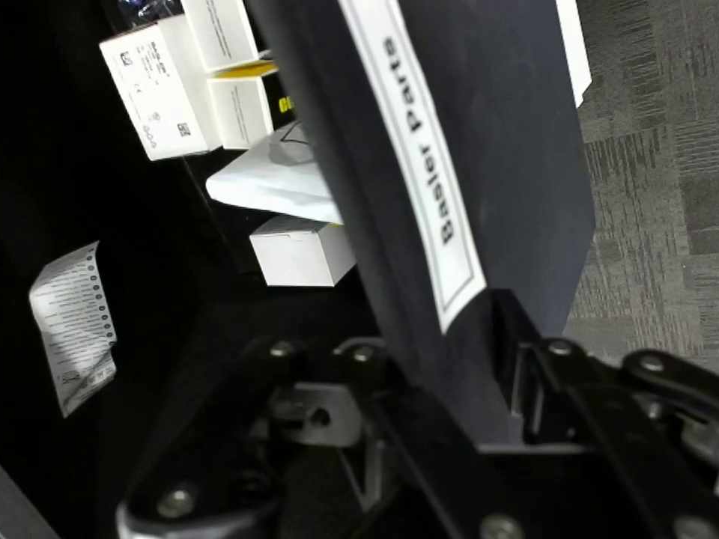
Along the viewing direction, how far away is the point at (708, 441)?
4.3 inches
The point at (255, 507) and the white label near (417, 158): which of them is farther from the lens?
The white label near (417, 158)
please estimate depth for the point at (227, 502)
3.2 inches
I want the one farther from the camera, the point at (629, 323) or the point at (17, 490).
The point at (629, 323)
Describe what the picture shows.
A gripper is at the edge of a dark drawer or bin labelled "Basler Parts", with small white boxes, a white packet and a crumpled printed paper inside and grey carpet to the right.
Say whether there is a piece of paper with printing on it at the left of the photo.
Yes, there is.
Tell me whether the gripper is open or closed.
Closed on a dark panel
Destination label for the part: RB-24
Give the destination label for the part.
The destination label for the part is RB-24.
